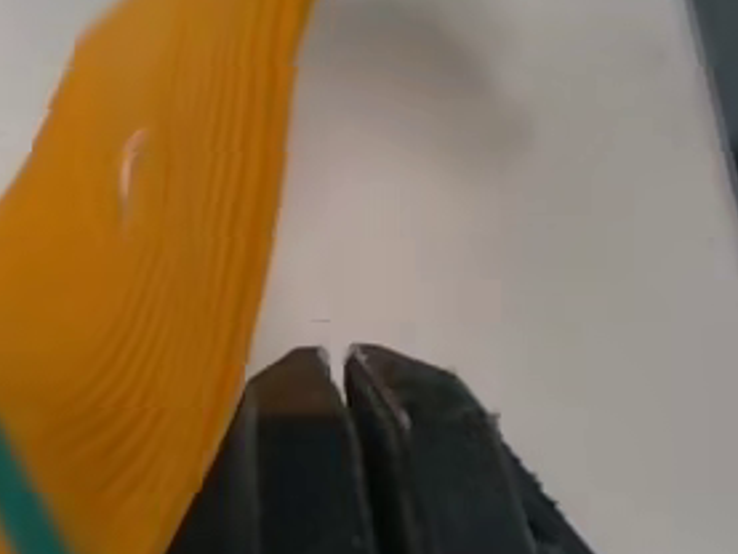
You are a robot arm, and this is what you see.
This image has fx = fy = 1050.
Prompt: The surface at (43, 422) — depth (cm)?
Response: Approximately 15 cm

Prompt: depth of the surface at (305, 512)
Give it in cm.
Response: Approximately 7 cm

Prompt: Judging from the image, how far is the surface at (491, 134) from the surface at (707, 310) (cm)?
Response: Approximately 6 cm

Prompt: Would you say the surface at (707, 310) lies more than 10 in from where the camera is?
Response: No

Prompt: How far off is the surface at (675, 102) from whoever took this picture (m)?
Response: Approximately 0.24 m

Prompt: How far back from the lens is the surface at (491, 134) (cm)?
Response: Approximately 23 cm

